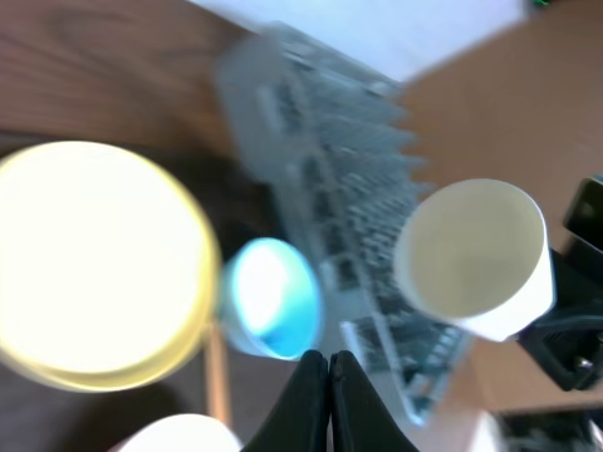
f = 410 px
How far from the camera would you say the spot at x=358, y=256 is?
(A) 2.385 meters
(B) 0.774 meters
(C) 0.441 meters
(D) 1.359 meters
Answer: C
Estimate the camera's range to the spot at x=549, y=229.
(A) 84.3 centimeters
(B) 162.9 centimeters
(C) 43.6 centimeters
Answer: A
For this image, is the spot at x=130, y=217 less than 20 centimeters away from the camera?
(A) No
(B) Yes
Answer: A
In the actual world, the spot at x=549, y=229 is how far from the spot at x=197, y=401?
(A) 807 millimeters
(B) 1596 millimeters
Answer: A
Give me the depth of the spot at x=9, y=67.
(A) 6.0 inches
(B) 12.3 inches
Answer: B
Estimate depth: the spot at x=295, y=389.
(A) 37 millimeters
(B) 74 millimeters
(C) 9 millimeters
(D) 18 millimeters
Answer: B
